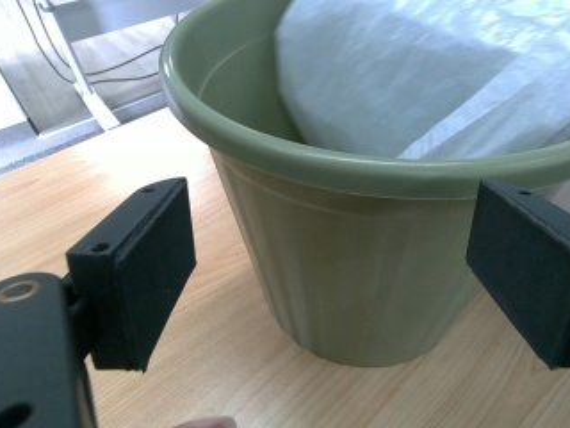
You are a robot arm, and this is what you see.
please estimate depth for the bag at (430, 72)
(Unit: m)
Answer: about 0.186m
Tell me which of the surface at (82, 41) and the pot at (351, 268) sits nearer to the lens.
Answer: the pot at (351, 268)
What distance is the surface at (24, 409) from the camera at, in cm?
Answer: about 4.9cm
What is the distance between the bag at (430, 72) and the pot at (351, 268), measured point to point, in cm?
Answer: about 10.5cm
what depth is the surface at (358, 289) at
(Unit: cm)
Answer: about 18.0cm
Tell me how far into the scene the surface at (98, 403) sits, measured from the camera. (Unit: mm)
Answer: about 264mm
